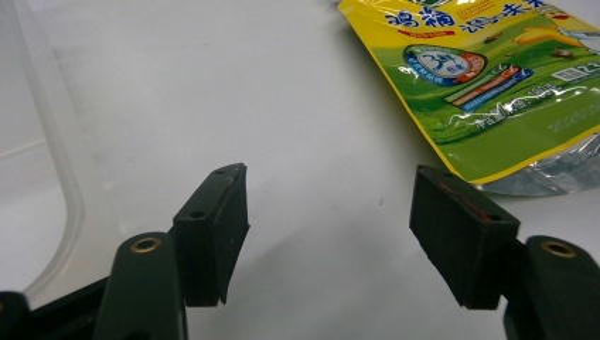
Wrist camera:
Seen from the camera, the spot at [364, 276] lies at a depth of 11 cm.
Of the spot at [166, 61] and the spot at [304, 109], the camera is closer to the spot at [304, 109].
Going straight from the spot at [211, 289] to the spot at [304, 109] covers 11 cm.
